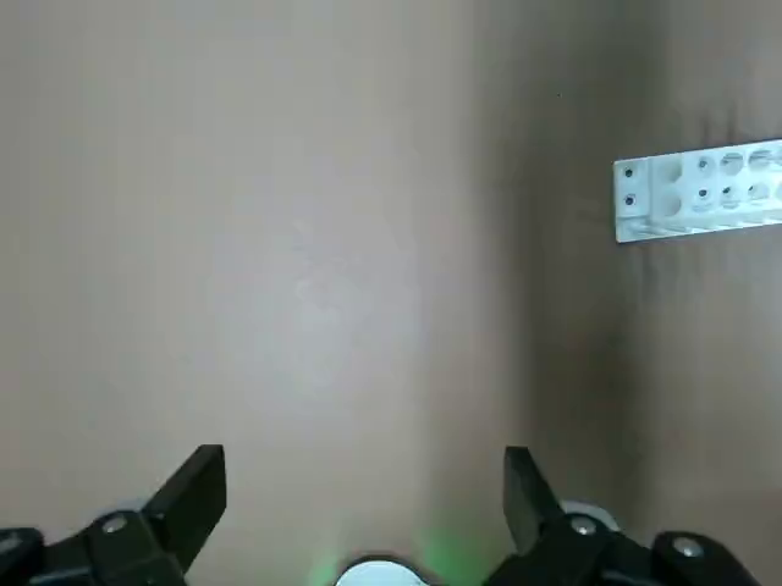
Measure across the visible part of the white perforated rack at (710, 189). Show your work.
True size ≈ 9.4 cm
Edges: (694, 152), (704, 232)
Size in pixels = √((704 - 694)² + (232 - 152)²) = 81 px
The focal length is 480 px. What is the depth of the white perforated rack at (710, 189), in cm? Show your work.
Depth = focal length × true size / size in pixels = 480 × 9.4 / 81 = 55.7 cm
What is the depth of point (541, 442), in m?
0.660
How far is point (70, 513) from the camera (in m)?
0.707
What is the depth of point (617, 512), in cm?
68.4
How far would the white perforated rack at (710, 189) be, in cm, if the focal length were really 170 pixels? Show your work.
Depth = focal length × true size / size in pixels = 170 × 9.4 / 81 = 19.7 cm
